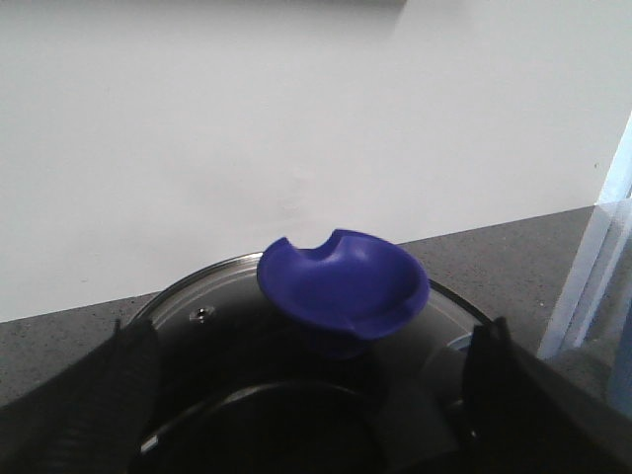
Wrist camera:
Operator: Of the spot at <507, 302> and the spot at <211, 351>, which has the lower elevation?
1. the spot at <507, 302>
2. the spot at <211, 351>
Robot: 1
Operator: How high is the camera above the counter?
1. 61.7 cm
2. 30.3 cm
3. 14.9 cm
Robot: 2
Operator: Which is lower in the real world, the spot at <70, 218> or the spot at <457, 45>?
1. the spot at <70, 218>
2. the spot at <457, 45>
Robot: 1
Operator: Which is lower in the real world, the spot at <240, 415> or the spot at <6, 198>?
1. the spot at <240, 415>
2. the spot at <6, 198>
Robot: 2
